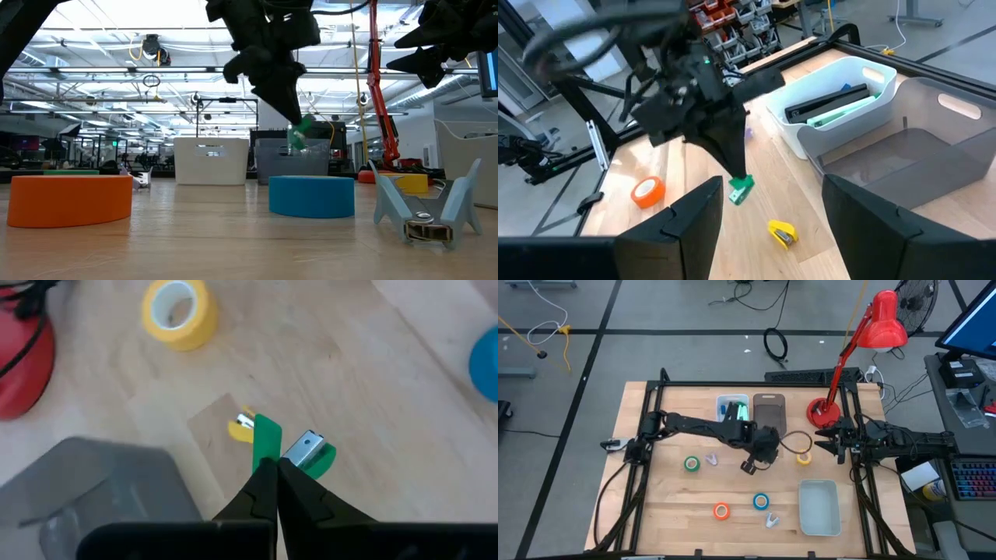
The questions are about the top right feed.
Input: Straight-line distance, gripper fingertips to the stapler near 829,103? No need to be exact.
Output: Approx. 38 cm.
